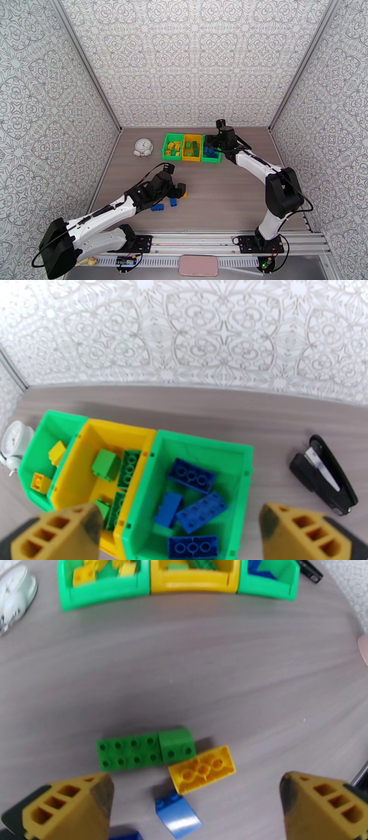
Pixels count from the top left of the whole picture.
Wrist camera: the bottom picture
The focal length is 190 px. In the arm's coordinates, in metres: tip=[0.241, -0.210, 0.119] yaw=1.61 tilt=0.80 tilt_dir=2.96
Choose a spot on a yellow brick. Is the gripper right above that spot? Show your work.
Yellow brick: pixel (202, 775)
Going straight down, the gripper lands at: (173, 770)
Error right in the image ≈ 0.029 m
Error up in the image ≈ -0.005 m
Image right, in the arm's axes = (cos(yaw), sin(yaw)) = (cos(1.61), sin(1.61)) = (-0.039, 0.999)
Image up, in the arm's axes = (-sin(yaw), cos(yaw)) = (-0.999, -0.039)
Move = error right * image right + error up * image up = 0.029 * (-0.039, 0.999) + (-0.005) * (-0.999, -0.039) = (0.004, 0.029) m
Goal = tip + move = (0.241, -0.210) + (0.004, 0.029) = (0.245, -0.181) m
Length of the move = sqrt(0.004^2 + 0.029^2) = 0.029 m
Lined up (within 0.02 m)? 0.029 >= 0.02, so no
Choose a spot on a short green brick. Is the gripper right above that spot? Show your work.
Short green brick: pixel (177, 745)
Going straight down, the gripper lands at: (173, 770)
Error right in the image ≈ 0.002 m
Error up in the image ≈ 0.025 m
Image right, in the arm's axes = (cos(yaw), sin(yaw)) = (cos(1.61), sin(1.61)) = (-0.039, 0.999)
Image up, in the arm's axes = (-sin(yaw), cos(yaw)) = (-0.999, -0.039)
Move = error right * image right + error up * image up = 0.002 * (-0.039, 0.999) + 0.025 * (-0.999, -0.039) = (-0.025, 0.001) m
Goal = tip + move = (0.241, -0.210) + (-0.025, 0.001) = (0.216, -0.209) m
Length of the move = sqrt((-0.025)^2 + 0.001^2) = 0.025 m
Lined up (within 0.02 m)? 0.025 >= 0.02, so no
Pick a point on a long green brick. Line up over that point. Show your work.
Long green brick: pixel (129, 751)
Going straight down, the gripper lands at: (173, 770)
Error right in the image ≈ -0.042 m
Error up in the image ≈ 0.017 m
Image right, in the arm's axes = (cos(yaw), sin(yaw)) = (cos(1.61), sin(1.61)) = (-0.039, 0.999)
Image up, in the arm's axes = (-sin(yaw), cos(yaw)) = (-0.999, -0.039)
Move = error right * image right + error up * image up = -0.042 * (-0.039, 0.999) + 0.017 * (-0.999, -0.039) = (-0.015, -0.043) m
Goal = tip + move = (0.241, -0.210) + (-0.015, -0.043) = (0.226, -0.253) m
Length of the move = sqrt((-0.015)^2 + (-0.043)^2) = 0.046 m
Already lined up (within 0.02 m)? 0.046 >= 0.02, so no
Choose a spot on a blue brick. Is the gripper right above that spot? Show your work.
Blue brick: pixel (177, 815)
Going straight down, the gripper lands at: (173, 770)
Error right in the image ≈ 0.002 m
Error up in the image ≈ -0.045 m
Image right, in the arm's axes = (cos(yaw), sin(yaw)) = (cos(1.61), sin(1.61)) = (-0.039, 0.999)
Image up, in the arm's axes = (-sin(yaw), cos(yaw)) = (-0.999, -0.039)
Move = error right * image right + error up * image up = 0.002 * (-0.039, 0.999) + (-0.045) * (-0.999, -0.039) = (0.045, 0.004) m
Goal = tip + move = (0.241, -0.210) + (0.045, 0.004) = (0.286, -0.206) m
Length of the move = sqrt(0.045^2 + 0.004^2) = 0.045 m
Lined up (within 0.02 m)? 0.045 >= 0.02, so no
